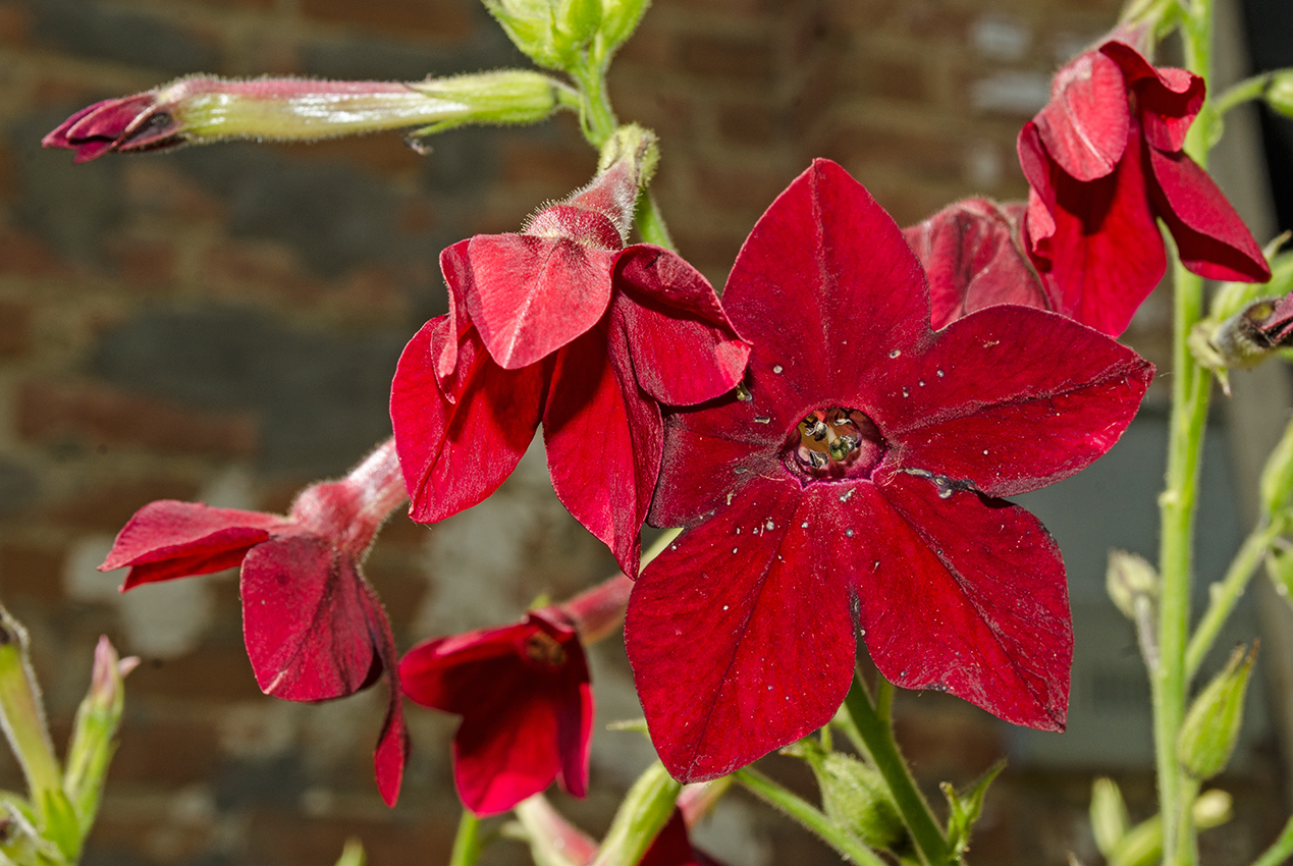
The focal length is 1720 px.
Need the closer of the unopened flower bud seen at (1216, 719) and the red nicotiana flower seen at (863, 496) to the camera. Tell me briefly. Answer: the red nicotiana flower
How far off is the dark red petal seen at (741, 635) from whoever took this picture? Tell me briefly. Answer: 13.4 cm.
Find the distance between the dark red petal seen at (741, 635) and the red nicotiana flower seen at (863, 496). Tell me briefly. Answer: Roughly 1.6 cm.
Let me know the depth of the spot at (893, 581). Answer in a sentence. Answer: The depth is 13.7 cm.
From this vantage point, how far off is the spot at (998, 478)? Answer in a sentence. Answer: That's 13.4 cm.
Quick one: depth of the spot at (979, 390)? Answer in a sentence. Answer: Its depth is about 13.2 cm.
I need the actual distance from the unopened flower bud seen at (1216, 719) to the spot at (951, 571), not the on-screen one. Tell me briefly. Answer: Somewhere around 6.6 cm.
